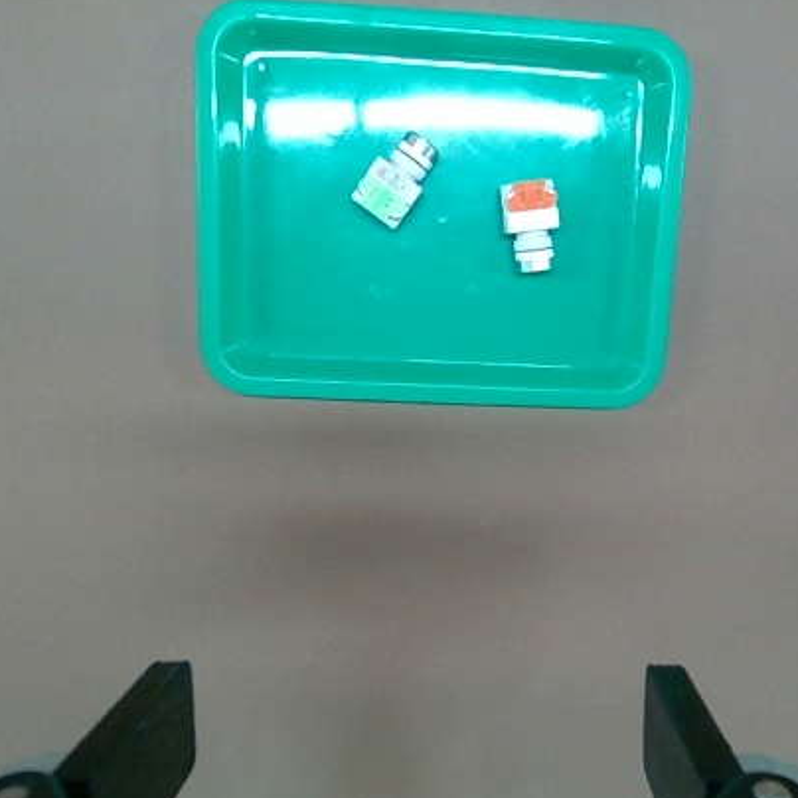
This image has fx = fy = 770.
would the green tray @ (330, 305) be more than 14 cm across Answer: Yes
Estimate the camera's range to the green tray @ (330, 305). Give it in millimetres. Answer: 563
